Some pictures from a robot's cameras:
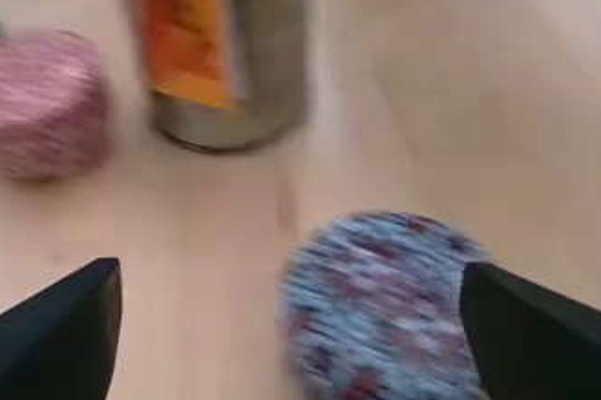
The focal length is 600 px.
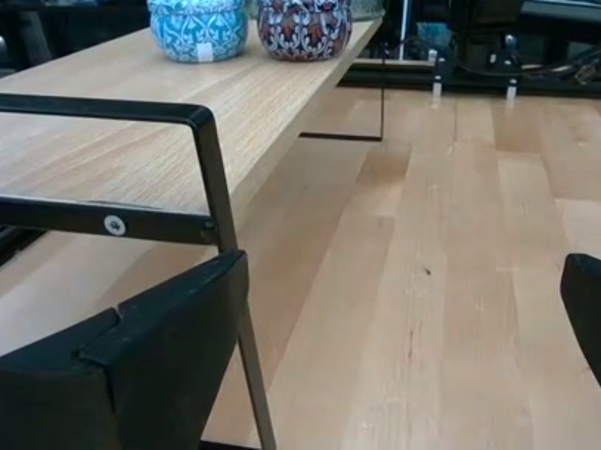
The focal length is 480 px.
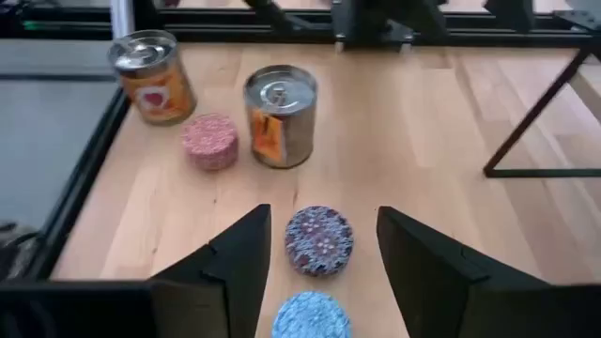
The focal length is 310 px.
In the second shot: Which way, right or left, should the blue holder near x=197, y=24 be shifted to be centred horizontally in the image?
Right

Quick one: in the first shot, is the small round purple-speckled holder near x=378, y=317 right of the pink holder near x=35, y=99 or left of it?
Right

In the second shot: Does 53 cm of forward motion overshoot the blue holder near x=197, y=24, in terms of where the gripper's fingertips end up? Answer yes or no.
Yes

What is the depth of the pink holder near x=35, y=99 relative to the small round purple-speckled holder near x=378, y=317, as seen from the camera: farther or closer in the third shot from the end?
Farther

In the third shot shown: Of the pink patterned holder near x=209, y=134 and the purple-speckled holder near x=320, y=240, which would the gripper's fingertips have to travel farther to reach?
The pink patterned holder

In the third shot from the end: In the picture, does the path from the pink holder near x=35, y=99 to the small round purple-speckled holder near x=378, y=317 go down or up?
Down

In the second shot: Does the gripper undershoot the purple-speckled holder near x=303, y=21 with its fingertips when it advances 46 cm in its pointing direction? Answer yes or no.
No

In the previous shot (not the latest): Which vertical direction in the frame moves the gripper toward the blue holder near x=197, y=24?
Up

